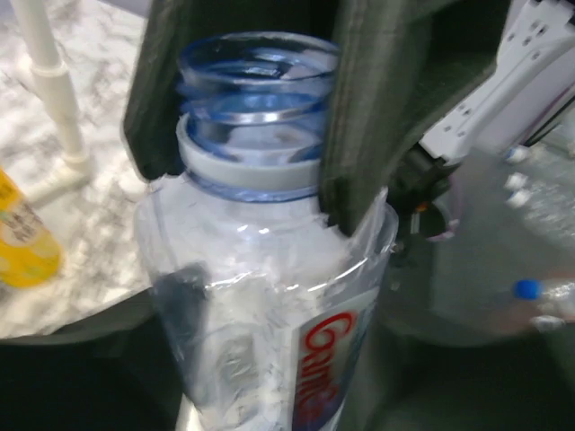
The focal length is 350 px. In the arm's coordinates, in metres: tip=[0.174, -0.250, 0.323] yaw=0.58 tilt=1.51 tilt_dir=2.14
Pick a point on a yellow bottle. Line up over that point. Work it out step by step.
Yellow bottle: pixel (30, 253)
Where the gripper would land: (221, 396)
Error right in the picture ~ -0.211 m
Error up in the picture ~ 0.110 m
Picture right, in the arm's axes = (cos(yaw), sin(yaw)) = (cos(0.58), sin(0.58)) = (0.836, 0.548)
Picture up, in the arm's axes = (-sin(yaw), cos(yaw)) = (-0.548, 0.836)
Move = error right * picture right + error up * picture up = -0.211 * (0.836, 0.548) + 0.110 * (-0.548, 0.836) = (-0.237, -0.024) m
Target = tip + move = (0.174, -0.250) + (-0.237, -0.024) = (-0.063, -0.274) m
Distance to move = sqrt((-0.237)**2 + (-0.024)**2) = 0.238 m
Lined up already (within 0.02 m)? 0.238 >= 0.02, so no
